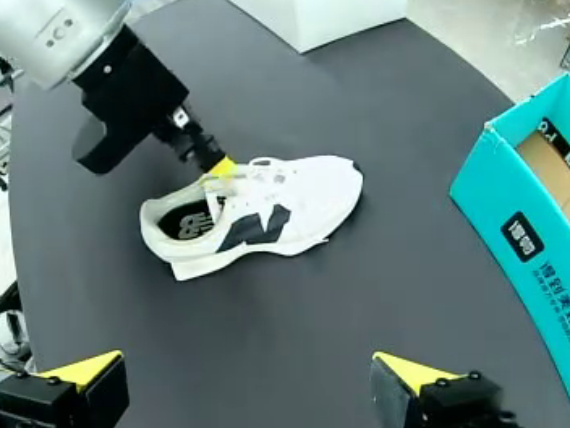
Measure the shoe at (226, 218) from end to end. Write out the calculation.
True size ≈ 28.1 cm
Edge pixels: (144, 237), (361, 187)
Size in the image = √((361 - 144)² + (237 - 187)²) = 223 px
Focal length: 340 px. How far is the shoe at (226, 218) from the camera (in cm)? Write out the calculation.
Distance = focal length · true size / size in the image = 340 · 28.1 / 223 = 42.8 cm
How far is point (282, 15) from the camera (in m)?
0.562
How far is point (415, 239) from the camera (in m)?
0.423
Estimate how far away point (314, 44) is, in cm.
60.0
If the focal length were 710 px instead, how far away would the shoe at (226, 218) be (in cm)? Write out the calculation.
Distance = focal length · true size / size in the image = 710 · 28.1 / 223 = 89.5 cm
